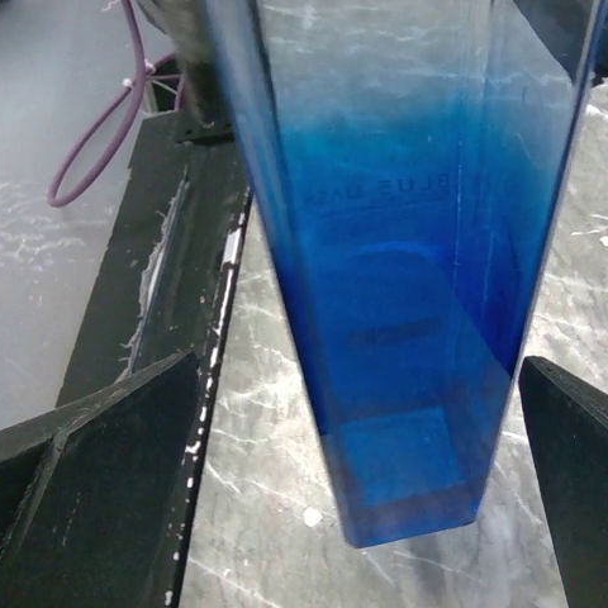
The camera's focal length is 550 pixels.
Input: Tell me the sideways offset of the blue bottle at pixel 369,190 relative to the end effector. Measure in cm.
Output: right 0.4
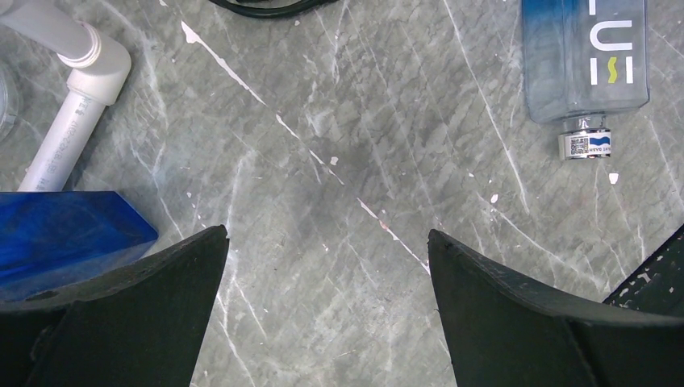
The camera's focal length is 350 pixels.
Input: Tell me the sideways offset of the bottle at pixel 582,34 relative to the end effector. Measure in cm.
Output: right 17.2
